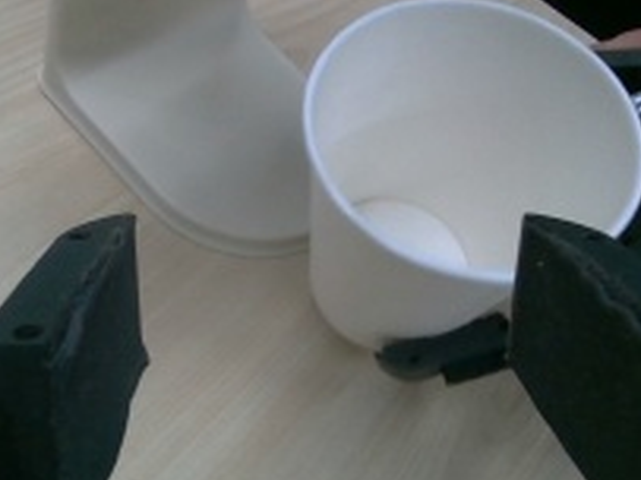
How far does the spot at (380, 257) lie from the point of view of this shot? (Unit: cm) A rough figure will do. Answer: approx. 17 cm
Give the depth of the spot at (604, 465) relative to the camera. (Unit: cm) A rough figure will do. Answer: approx. 8 cm
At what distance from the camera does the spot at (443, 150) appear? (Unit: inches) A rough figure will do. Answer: approx. 9 in
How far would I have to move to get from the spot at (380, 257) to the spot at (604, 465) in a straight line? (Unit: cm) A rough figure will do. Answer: approx. 10 cm
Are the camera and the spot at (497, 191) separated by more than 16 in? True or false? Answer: false
